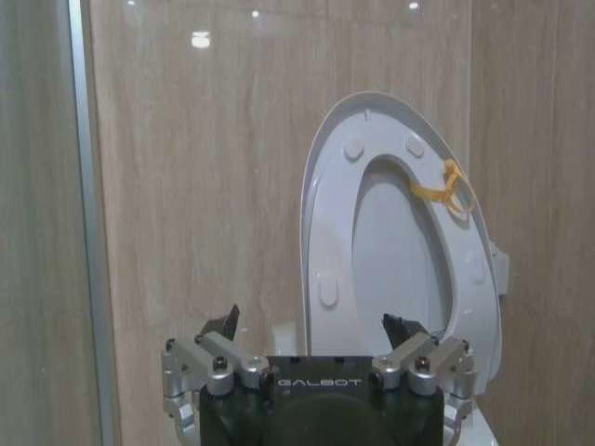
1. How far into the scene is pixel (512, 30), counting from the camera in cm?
The camera is 81.0 cm from pixel (512, 30).
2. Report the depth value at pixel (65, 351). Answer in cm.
The depth is 62.3 cm.
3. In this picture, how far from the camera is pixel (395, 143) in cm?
It's about 59.3 cm away.
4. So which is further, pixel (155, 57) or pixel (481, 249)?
That would be pixel (155, 57).
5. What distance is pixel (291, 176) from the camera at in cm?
Around 81.2 cm.
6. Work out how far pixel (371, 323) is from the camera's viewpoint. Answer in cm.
It's 56.6 cm away.
